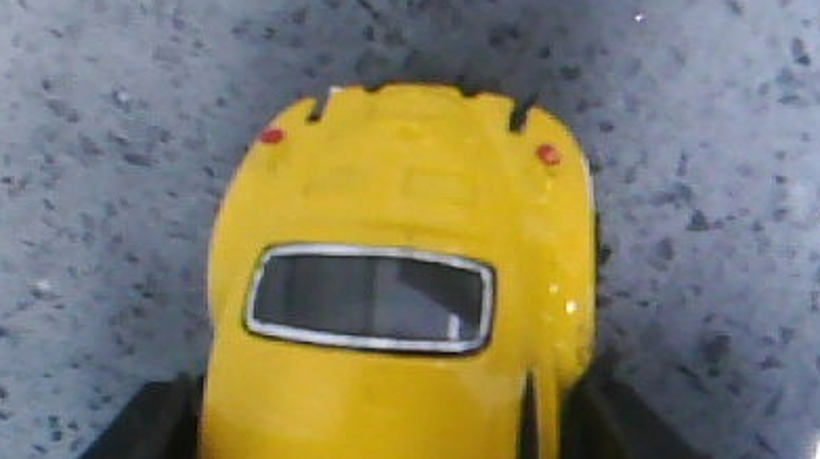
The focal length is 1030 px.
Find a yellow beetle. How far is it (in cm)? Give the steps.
Location: (401, 269)
Edges: (203, 417), (557, 434)
Size in the image = √((557 − 203)² + (434 − 417)²) = 354 px
Actual size ≈ 3.8 cm
Depth = focal length × actual size / size in the image = 1030 × 3.8 / 354 = 11.1 cm
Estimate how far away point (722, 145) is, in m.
0.125
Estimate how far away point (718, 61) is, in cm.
12.3
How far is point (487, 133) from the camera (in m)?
0.117
